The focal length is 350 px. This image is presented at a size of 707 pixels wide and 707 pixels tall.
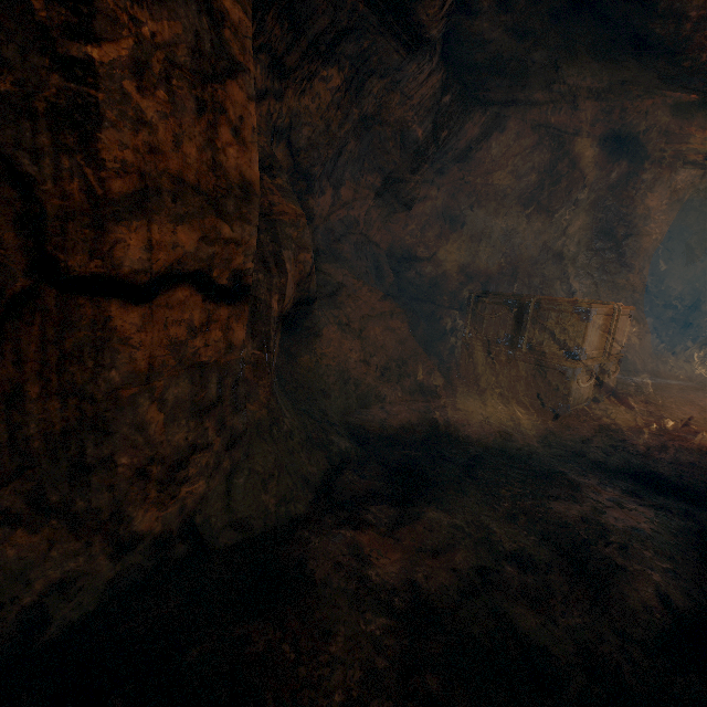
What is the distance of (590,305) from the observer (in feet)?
16.8

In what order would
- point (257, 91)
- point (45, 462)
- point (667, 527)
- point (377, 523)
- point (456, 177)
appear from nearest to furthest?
point (45, 462) < point (377, 523) < point (667, 527) < point (257, 91) < point (456, 177)

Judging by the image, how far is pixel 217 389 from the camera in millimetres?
2162

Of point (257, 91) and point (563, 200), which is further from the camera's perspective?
point (563, 200)

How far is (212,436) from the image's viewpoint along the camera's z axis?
86.7 inches

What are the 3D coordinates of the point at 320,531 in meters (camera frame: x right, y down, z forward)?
(-0.22, 1.22, 2.41)

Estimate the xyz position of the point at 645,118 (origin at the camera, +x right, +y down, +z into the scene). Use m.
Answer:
(5.33, -4.28, 6.45)

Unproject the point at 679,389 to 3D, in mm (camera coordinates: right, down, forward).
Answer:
(7113, 782, 7703)

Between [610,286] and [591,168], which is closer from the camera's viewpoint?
[591,168]

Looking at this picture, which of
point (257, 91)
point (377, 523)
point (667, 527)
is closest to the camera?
point (377, 523)

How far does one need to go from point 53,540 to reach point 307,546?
1.33m

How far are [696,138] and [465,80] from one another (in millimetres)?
4431

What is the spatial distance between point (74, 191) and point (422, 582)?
2626 mm

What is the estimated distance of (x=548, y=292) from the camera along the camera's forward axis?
396 inches

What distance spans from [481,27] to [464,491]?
5710 millimetres

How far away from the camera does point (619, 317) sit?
5797 mm

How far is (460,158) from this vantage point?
7504mm

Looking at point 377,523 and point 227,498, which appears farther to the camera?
point 377,523

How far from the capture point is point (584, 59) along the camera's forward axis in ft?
15.9

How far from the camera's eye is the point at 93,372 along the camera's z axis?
1.60 meters

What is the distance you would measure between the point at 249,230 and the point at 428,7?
3.58 metres

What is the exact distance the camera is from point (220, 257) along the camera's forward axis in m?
1.94

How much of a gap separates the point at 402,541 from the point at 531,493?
1443 mm
